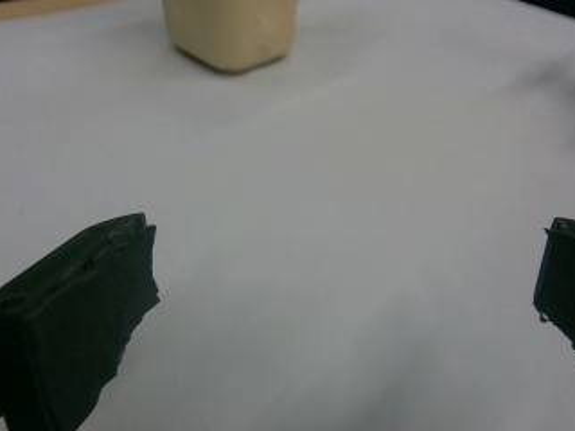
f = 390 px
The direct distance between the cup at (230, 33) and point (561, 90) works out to 30.0 centimetres.
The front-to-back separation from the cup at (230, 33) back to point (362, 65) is 6.5 centimetres.
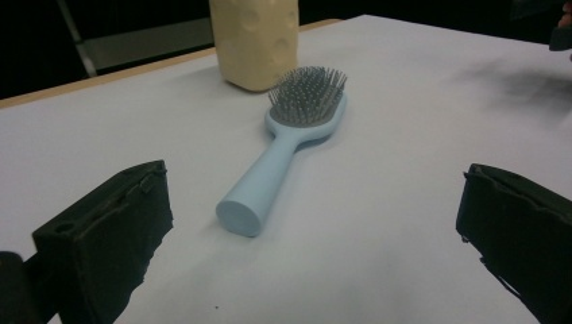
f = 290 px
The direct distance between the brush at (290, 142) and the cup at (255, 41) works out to 14.1 centimetres.
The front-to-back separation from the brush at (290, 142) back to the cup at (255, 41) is 7.3 centimetres.
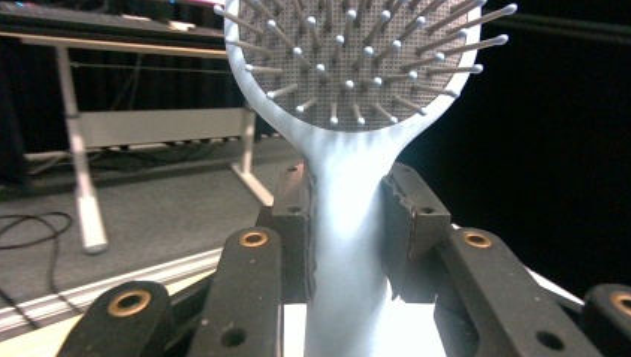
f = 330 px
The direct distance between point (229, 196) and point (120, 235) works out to 50.8 centimetres.
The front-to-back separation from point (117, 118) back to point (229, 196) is 29.3 centimetres.
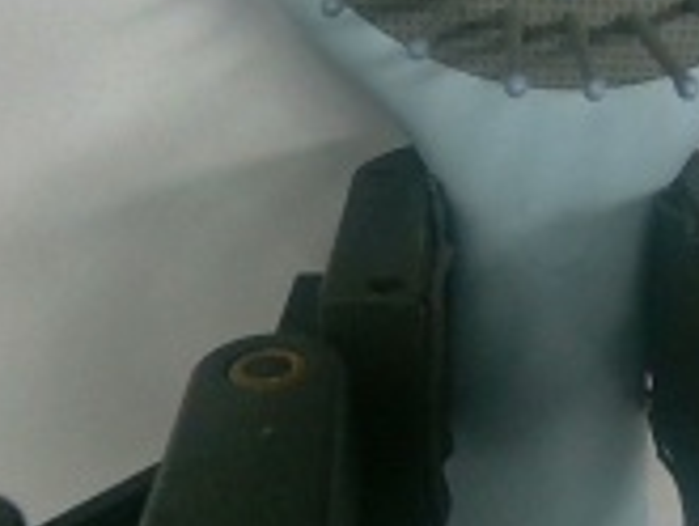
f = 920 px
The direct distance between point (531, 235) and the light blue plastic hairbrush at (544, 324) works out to 0.9 centimetres.
